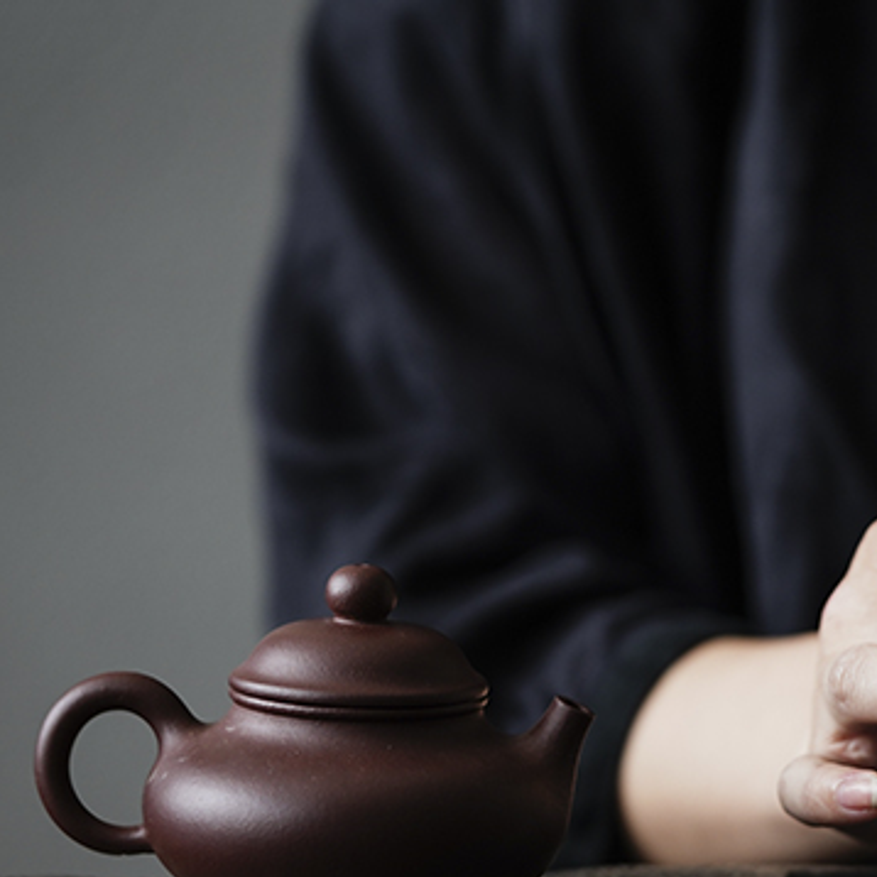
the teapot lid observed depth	549 mm
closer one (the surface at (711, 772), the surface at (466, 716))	the surface at (466, 716)
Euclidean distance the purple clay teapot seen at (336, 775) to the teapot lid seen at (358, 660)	27 mm
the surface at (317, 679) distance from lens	547 mm
